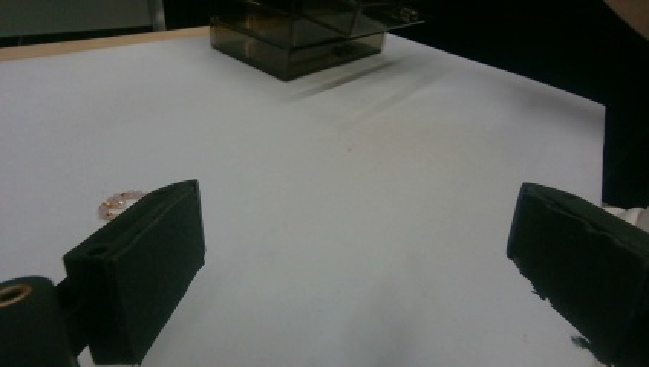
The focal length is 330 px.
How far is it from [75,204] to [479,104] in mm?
427

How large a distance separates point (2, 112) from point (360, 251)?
0.29 meters

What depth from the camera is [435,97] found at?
0.42 meters

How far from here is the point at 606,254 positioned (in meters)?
0.06

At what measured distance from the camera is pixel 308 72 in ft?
1.33

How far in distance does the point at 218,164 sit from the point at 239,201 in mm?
43

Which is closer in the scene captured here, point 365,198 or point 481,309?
point 481,309

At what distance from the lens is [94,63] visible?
1.124 feet

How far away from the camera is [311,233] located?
8.02 inches

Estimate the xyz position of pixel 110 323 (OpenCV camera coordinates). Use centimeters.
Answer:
(-3.9, 2.6, 6.0)

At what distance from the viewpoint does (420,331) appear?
163mm

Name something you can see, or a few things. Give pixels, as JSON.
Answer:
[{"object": "ring", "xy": [118, 204]}]

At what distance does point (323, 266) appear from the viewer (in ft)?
0.61

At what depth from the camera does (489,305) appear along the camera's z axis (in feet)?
0.60

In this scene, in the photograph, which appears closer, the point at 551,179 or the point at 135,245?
the point at 135,245

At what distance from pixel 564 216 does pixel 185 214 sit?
3.41 inches

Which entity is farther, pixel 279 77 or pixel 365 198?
pixel 279 77

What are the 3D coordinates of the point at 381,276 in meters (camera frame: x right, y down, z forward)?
(0.032, 0.052, 0.186)
